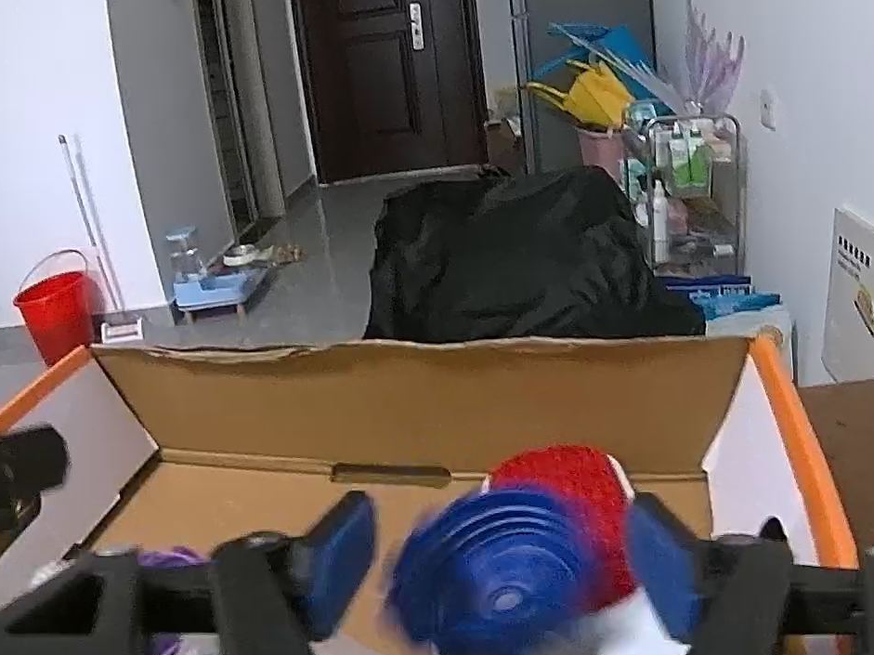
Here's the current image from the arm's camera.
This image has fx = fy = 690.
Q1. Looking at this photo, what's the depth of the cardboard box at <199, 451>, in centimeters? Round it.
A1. The camera is 34 centimeters from the cardboard box at <199, 451>.

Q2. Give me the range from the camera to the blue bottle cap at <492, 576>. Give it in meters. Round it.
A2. It's about 0.13 meters away.

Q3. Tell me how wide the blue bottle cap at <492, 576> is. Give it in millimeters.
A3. It measures about 42 millimeters.

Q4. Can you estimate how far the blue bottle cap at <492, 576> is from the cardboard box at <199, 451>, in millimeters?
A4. Roughly 257 millimeters.

